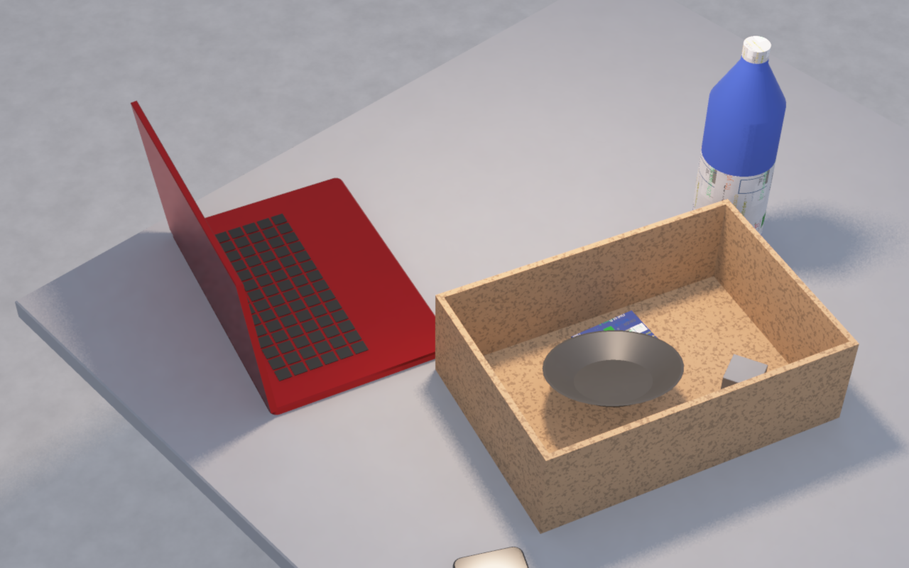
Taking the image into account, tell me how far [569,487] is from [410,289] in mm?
384

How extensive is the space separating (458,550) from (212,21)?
209.0cm

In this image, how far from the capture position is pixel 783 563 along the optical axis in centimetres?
165.3

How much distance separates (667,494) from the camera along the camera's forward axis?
171.6 centimetres

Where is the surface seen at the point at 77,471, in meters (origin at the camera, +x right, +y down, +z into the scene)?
(-0.611, 0.303, 2.592)

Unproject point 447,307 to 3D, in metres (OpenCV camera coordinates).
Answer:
(-0.007, 0.025, 1.748)

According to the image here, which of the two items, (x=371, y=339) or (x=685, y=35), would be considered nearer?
(x=371, y=339)

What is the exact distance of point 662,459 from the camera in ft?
5.54

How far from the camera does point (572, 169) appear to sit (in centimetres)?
210.3

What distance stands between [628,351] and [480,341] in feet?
0.56

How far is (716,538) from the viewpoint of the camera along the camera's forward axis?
5.496 feet

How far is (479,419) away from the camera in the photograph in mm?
1749

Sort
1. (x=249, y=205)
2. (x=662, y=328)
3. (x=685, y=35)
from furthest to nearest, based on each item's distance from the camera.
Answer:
1. (x=685, y=35)
2. (x=249, y=205)
3. (x=662, y=328)

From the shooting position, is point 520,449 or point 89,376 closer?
point 520,449

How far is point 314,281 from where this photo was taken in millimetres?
1930

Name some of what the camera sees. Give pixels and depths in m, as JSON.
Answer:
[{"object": "plate", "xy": [613, 368], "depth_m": 1.793}, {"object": "bottle", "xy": [742, 135], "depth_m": 1.815}]

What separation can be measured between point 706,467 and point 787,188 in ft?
1.63

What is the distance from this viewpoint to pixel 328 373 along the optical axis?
1.82 meters
